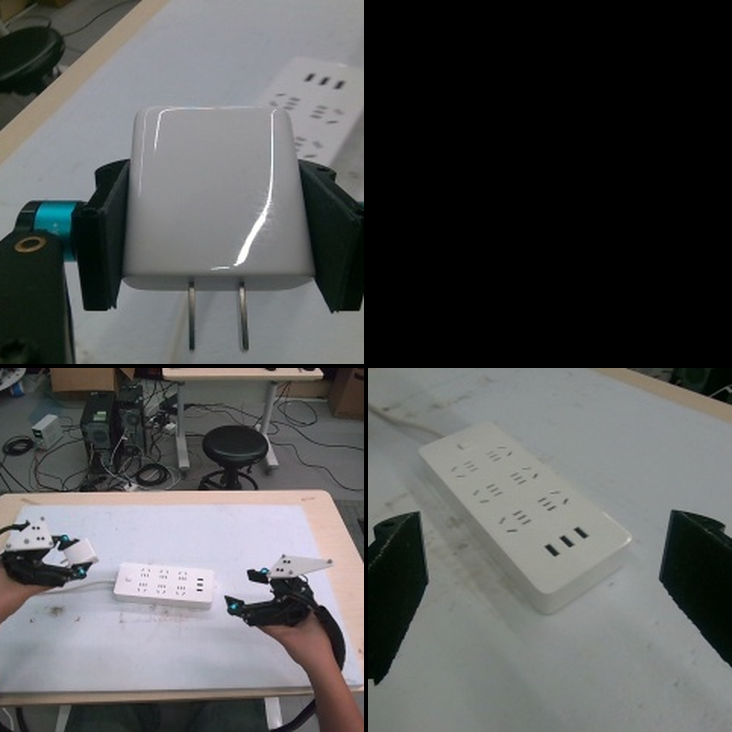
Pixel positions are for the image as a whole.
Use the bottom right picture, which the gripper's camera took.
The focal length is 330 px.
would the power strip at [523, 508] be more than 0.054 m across yes
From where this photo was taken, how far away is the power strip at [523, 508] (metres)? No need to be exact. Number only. 0.27
